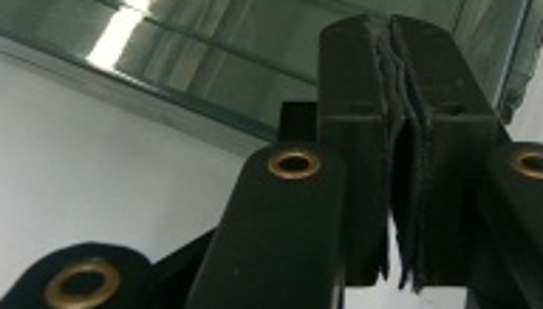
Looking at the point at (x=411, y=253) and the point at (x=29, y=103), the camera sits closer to the point at (x=411, y=253).
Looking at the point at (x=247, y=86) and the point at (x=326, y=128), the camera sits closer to the point at (x=326, y=128).
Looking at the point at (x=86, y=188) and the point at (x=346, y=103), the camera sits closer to the point at (x=346, y=103).
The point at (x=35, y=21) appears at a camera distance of 16.7 centimeters.
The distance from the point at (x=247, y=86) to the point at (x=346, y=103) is 7.5 centimeters.
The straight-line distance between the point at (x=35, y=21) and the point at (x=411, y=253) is 12.3 centimeters.
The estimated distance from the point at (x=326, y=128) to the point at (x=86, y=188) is 9.1 centimeters.
